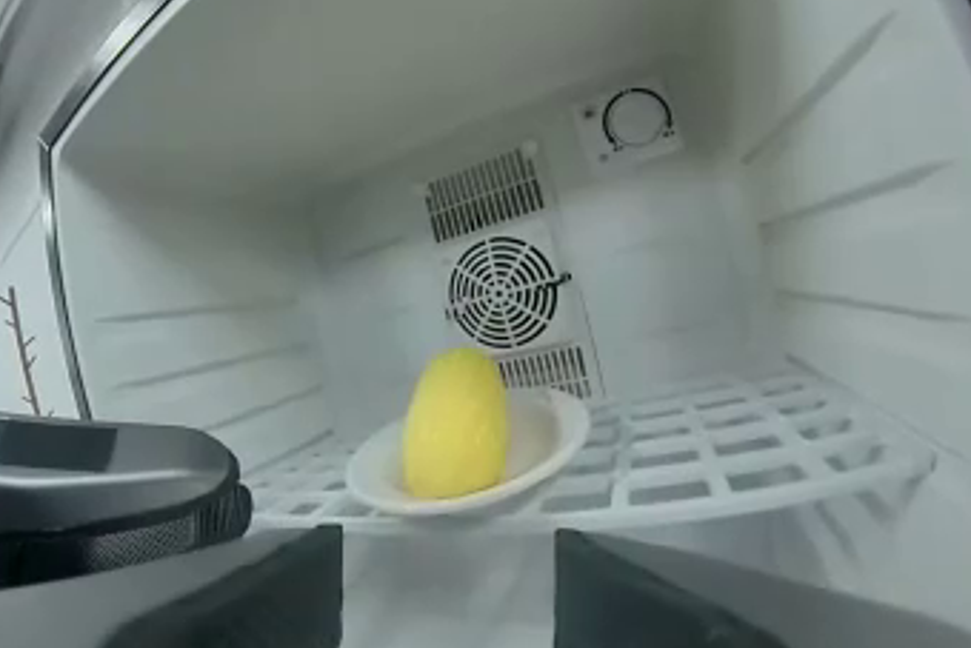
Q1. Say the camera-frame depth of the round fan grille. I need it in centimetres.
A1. 30.5

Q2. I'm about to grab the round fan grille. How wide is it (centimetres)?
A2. 8.0

